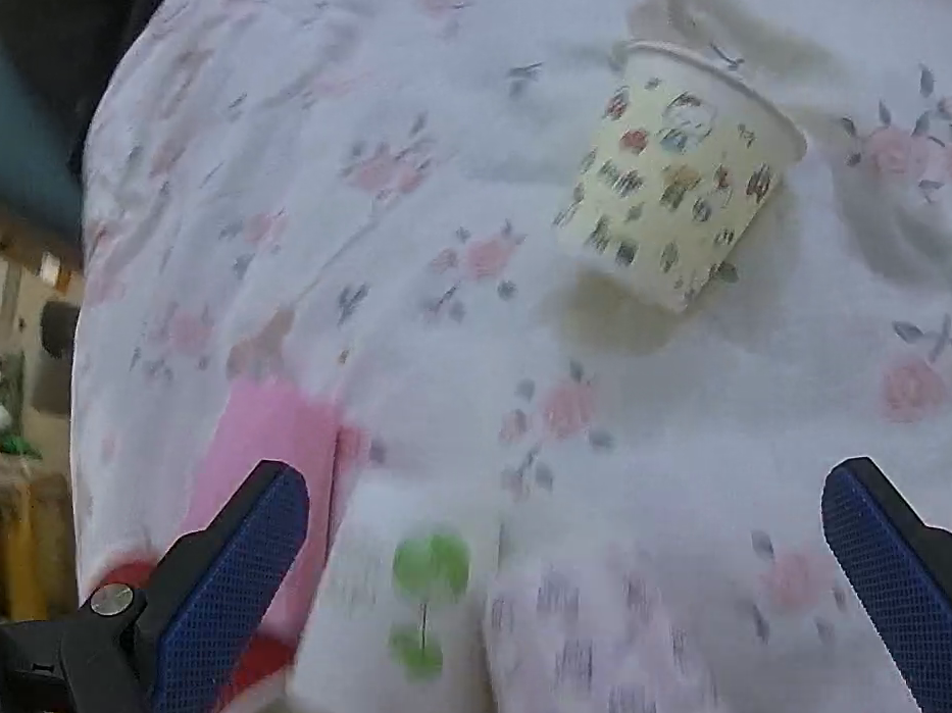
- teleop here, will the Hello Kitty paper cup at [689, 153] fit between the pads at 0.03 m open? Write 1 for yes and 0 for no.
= 0
